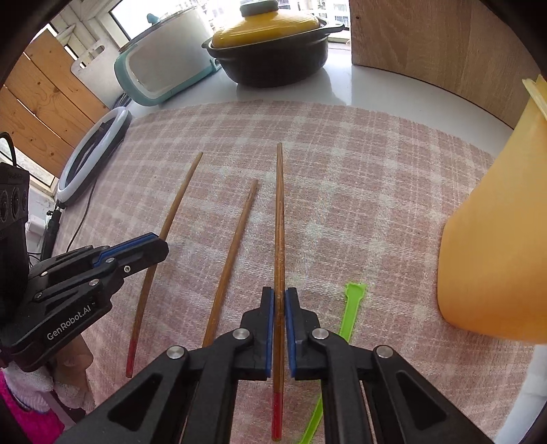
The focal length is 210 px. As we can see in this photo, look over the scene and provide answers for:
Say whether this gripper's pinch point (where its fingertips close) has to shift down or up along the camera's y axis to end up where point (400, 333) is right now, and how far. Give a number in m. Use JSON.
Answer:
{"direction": "down", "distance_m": 0.030}

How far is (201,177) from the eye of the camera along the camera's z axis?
195mm

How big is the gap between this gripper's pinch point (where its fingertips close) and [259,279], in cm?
2.6

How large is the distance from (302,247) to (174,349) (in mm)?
110

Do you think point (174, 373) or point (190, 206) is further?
point (190, 206)

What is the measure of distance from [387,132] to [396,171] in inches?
1.94

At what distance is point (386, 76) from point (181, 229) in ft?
1.08

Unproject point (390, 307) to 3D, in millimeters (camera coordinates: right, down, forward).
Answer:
(79, 48, 124)

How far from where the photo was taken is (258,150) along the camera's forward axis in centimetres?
18.9

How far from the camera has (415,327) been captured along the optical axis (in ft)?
0.37

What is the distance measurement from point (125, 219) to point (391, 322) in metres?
0.29

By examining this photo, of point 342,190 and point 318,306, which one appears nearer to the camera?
point 318,306

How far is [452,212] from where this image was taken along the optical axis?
130 mm

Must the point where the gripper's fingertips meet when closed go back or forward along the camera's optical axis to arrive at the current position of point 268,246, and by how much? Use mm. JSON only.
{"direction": "forward", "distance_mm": 28}

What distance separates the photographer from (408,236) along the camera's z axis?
13.5 centimetres

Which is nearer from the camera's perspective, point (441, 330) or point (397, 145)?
point (441, 330)

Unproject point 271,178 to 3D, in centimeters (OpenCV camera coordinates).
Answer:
(-0.4, -5.1, 17.6)

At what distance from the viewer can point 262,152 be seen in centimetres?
18.7

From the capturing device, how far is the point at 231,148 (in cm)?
19.9

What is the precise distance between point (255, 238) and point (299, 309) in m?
0.08

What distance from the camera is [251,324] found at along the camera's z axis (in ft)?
0.29

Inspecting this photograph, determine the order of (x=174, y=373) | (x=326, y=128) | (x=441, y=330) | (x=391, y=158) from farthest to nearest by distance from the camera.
1. (x=326, y=128)
2. (x=391, y=158)
3. (x=441, y=330)
4. (x=174, y=373)

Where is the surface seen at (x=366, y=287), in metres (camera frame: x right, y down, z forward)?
(0.062, 0.034, 0.132)

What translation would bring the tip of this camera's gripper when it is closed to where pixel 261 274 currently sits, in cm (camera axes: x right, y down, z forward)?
(-1.2, -1.0, 2.3)

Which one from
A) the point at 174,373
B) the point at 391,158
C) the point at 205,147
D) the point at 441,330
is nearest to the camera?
the point at 174,373

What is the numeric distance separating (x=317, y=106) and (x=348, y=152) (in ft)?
0.25

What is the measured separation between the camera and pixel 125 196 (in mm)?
220
